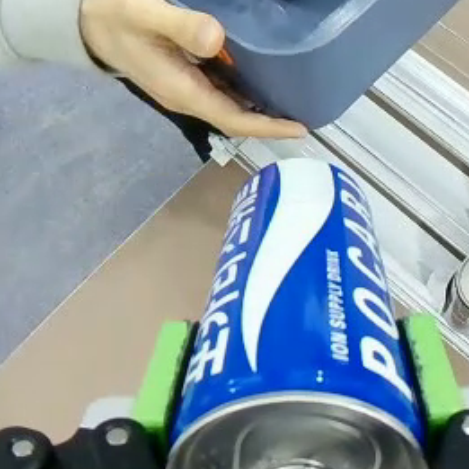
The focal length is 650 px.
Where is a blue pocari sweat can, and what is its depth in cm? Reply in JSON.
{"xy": [295, 462], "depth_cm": 10.4}
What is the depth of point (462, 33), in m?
0.702
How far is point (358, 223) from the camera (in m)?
0.168
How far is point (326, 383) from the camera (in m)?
0.102
